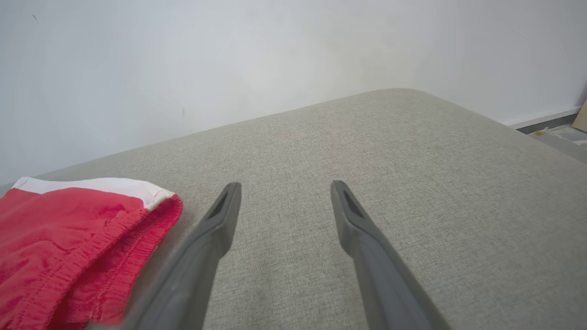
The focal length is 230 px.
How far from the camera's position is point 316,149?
26.3cm

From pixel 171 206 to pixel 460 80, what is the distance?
29.61 inches

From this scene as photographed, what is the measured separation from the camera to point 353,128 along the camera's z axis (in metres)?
0.297

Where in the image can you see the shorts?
(59,247)

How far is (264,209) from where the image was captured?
19.7 cm

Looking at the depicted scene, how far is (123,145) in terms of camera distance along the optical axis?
1.780 ft

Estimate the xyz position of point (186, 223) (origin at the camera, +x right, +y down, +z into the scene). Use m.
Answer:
(-0.098, 0.036, 0.198)

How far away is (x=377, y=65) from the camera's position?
0.545 metres

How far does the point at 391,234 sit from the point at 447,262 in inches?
1.48

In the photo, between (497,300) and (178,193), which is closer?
(497,300)

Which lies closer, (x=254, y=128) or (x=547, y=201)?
(x=547, y=201)

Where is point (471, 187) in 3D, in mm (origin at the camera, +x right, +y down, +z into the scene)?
(150, 4, 189)

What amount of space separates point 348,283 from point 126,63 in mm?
591

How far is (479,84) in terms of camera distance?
0.615m

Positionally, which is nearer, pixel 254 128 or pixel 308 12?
pixel 254 128

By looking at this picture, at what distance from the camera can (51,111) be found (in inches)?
18.57

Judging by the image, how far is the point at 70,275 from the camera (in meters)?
0.131

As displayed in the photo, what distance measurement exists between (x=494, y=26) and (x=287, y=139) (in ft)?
2.136
